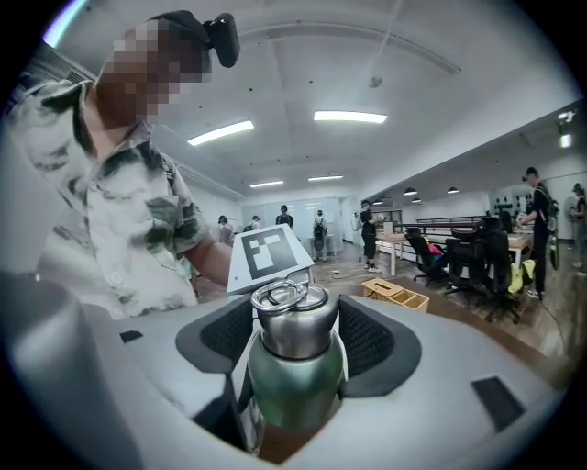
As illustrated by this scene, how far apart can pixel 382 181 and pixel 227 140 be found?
489.6cm

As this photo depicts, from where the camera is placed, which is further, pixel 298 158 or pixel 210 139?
pixel 298 158

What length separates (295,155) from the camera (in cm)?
446.4

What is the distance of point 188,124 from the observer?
210.4 cm

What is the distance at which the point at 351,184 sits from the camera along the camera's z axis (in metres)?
5.694

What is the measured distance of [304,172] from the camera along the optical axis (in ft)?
18.398

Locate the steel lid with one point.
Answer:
[291, 307]

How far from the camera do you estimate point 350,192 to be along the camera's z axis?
574.2 centimetres

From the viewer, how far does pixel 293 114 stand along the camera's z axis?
8.508 feet

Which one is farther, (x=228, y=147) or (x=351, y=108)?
(x=228, y=147)

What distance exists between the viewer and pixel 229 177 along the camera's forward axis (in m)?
5.006

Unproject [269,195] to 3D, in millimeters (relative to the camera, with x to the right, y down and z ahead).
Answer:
(-1153, -1399, 5847)

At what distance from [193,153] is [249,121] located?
8.493ft

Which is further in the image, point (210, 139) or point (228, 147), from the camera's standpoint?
point (228, 147)

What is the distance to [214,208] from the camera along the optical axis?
14.316 ft

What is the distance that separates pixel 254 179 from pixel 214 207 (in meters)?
2.146

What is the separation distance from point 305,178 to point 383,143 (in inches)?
128.68

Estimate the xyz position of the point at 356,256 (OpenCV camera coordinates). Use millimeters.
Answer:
(2080, 974, 4493)
